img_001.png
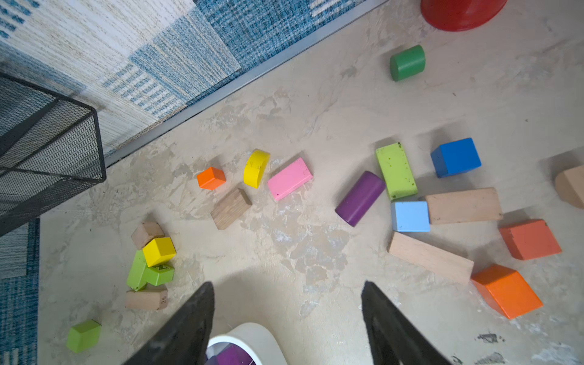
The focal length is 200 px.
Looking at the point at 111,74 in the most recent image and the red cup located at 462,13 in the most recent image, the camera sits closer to the red cup located at 462,13 in the most recent image.
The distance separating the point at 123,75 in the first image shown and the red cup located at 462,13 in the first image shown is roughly 18.6 inches.
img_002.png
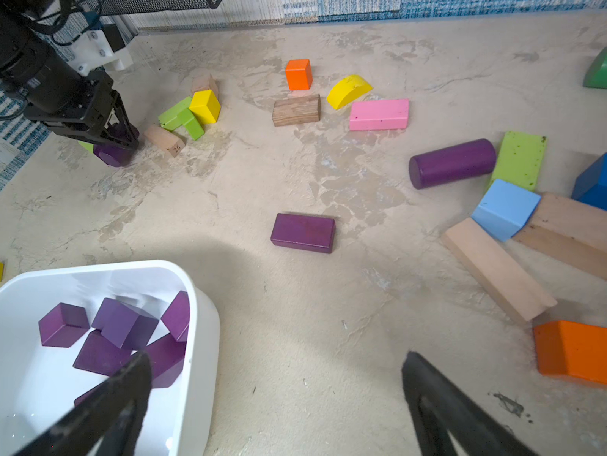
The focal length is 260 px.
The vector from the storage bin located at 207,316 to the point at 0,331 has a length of 9.1 inches.
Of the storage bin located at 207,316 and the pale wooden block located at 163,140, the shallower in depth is the storage bin.
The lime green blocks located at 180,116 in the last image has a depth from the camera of 13.5 inches.
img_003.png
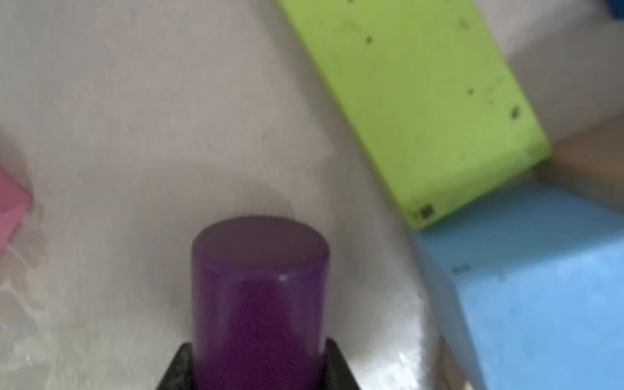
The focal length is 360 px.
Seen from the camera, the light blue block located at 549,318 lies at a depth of 2.7 inches.
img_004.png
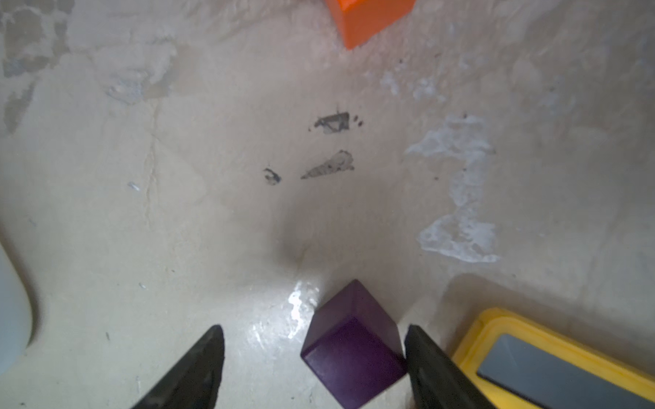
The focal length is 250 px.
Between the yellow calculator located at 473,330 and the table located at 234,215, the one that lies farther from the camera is the table.
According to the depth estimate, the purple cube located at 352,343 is 3.7 inches from the camera.
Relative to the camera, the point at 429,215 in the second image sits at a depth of 9.8 inches.
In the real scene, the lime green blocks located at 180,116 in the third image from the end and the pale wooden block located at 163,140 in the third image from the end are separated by 1.6 inches, point to point.
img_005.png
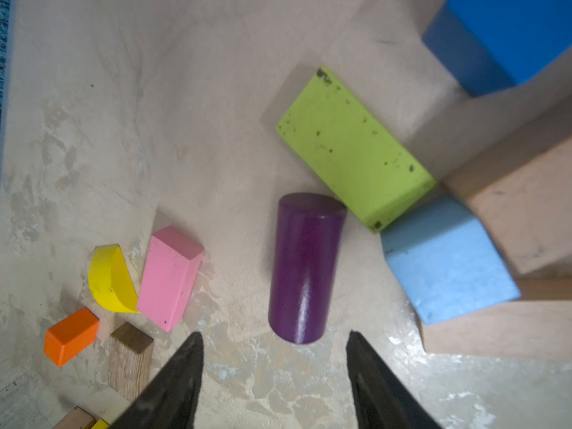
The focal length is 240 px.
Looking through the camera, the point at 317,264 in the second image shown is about 9.8 inches away.
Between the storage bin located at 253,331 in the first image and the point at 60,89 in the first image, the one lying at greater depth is the point at 60,89 in the first image.
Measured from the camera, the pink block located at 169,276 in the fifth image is 5.7 inches away.
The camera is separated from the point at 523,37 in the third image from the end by 3.4 inches.
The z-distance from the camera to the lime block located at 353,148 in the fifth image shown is 3.8 inches.
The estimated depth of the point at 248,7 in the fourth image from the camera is 4.4 inches.
